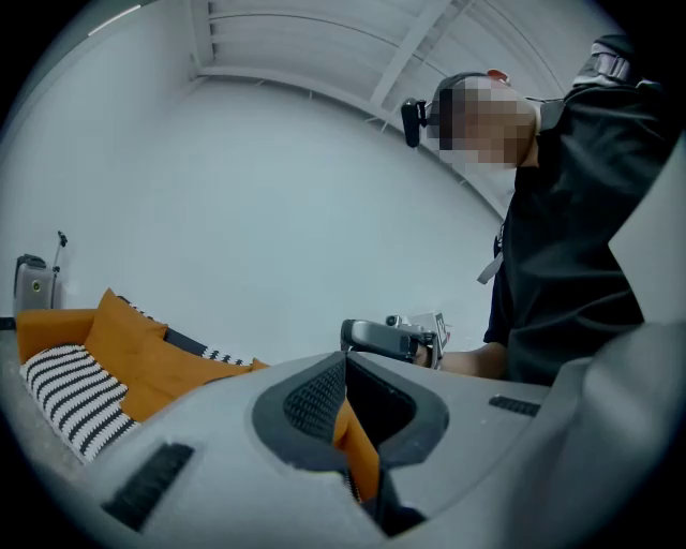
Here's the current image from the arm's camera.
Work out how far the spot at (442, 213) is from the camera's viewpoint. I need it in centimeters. Looks like 122.4 centimeters.
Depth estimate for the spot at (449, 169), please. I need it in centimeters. Maybe 132.3 centimeters.
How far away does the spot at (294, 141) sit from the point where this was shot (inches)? Its depth is about 35.7 inches.
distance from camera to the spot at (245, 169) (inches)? Approximately 31.5 inches.
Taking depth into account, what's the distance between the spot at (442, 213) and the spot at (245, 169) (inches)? 59.7 inches
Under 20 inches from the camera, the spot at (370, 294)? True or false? False
